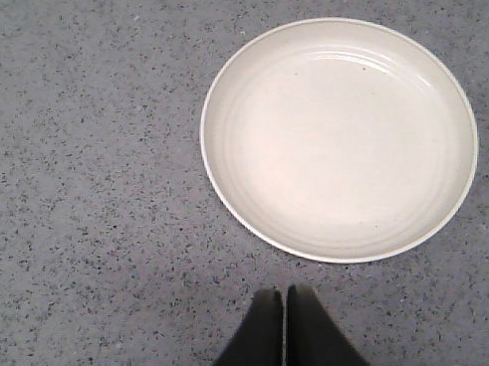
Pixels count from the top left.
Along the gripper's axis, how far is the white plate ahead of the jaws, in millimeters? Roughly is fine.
260 mm
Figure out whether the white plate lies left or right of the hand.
right
